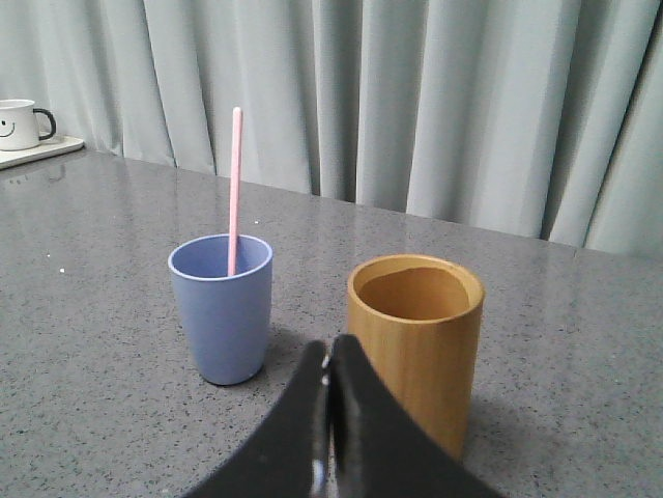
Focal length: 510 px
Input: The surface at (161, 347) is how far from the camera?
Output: 45.8 cm
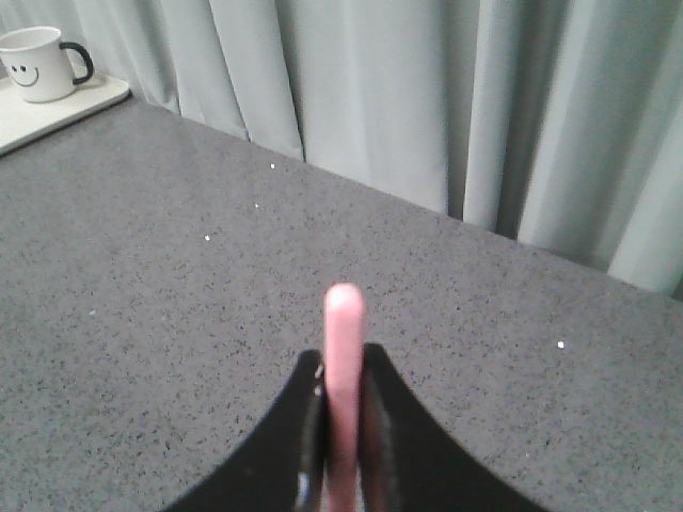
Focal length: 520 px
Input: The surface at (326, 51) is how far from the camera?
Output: 55.1 cm
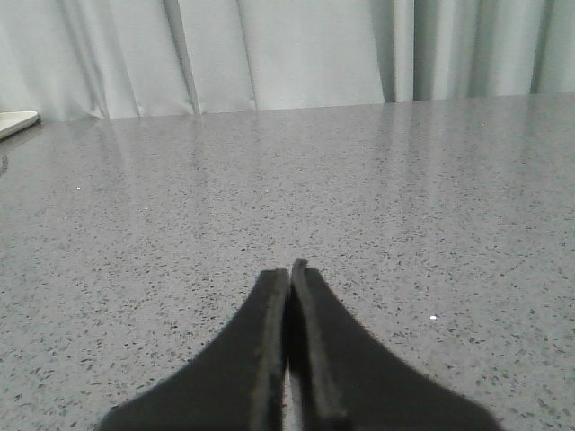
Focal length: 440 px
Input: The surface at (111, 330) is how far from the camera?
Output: 23.7 cm
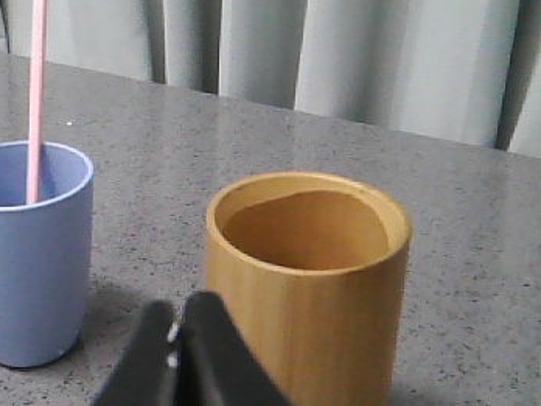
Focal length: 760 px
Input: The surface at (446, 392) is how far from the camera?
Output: 42.1 cm
